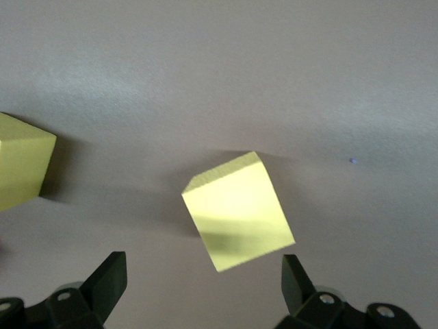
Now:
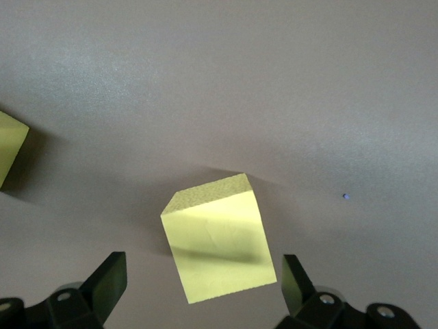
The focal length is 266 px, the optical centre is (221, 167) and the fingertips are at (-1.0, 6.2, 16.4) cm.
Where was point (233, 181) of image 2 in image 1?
[244, 158]
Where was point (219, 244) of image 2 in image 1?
[237, 215]
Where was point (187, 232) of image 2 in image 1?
[207, 207]
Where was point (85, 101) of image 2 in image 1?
[101, 105]
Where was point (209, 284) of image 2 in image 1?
[233, 252]
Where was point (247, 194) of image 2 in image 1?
[257, 166]
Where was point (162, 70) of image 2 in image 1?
[166, 67]
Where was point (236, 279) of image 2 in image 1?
[257, 245]
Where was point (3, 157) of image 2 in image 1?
[38, 165]
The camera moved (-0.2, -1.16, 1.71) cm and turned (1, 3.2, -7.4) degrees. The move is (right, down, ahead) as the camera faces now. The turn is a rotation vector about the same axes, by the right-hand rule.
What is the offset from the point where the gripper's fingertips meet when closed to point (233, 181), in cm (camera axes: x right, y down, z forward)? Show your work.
Match in image 1: (244, 158)
Lens distortion: small
Corrected for the turn = (244, 158) rotated by (-1, -3.2, 7.4) degrees = (230, 165)
Disparity in y = 165 - 181 = -16 px
Pixels from centre = 165 - 167 = -2 px
Depth = (focal length * move down - pixels from centre * move ahead) / disparity = (266 * (-1.16) - (-2) * 1.71) / (-16) = (-308.56 - (-3.42)) / (-16) = -305.14 / (-16) = 19.1 cm
Right of the camera = (x - centre x) * depth / focal length = (233 - 221) * 19.1 / 266 = 0.9 cm
Down from the camera = (y - centre y) * depth / focal length = (181 - 167) * 19.1 / 266 = 1.0 cm
Offset = (right, down, depth) - fingertips = (0.9, 1.0, 19.1) - (-1.0, 6.2, 16.4) = (1.9, -5.2, 2.7) cm
Between the fingers? no
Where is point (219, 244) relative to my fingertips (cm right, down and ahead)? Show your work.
Match in image 1: (237, 215)
Lens distortion: small
Corrected for the turn = (237, 215) rotated by (-1, -3.2, 7.4) degrees = (216, 220)
Disparity in y = 220 - 244 = -24 px
Pixels from centre = 220 - 167 = 53 px
Depth = (focal length * move down - pixels from centre * move ahead) / disparity = (266 * (-1.16) - 53 * 1.71) / (-24) = (-308.56 - 90.63) / (-24) = -399.19 / (-24) = 16.6 cm
Right of the camera = (x - centre x) * depth / focal length = (219 - 221) * 16.6 / 266 = -0.1 cm
Down from the camera = (y - centre y) * depth / focal length = (244 - 167) * 16.6 / 266 = 4.8 cm
Offset = (right, down, depth) - fingertips = (-0.1, 4.8, 16.6) - (-1.0, 6.2, 16.4) = (0.9, -1.4, 0.2) cm
Between the fingers? maybe
